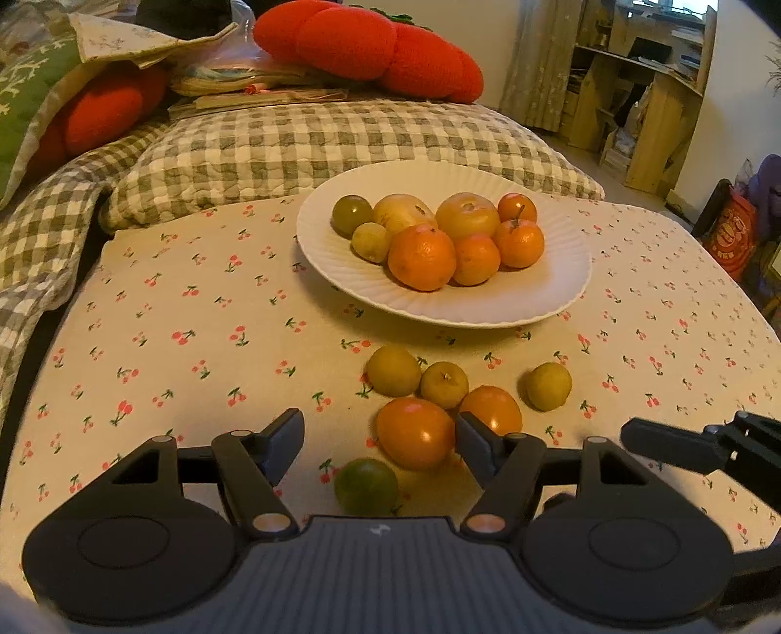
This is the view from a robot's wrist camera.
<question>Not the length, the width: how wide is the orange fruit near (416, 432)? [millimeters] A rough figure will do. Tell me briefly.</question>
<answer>About 37 mm across.</answer>
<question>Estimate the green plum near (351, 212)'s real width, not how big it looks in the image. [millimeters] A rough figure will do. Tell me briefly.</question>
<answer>Somewhere near 29 mm.</answer>
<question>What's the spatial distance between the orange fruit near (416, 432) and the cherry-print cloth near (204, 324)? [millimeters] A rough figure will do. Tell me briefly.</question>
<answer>My estimate is 157 mm.</answer>
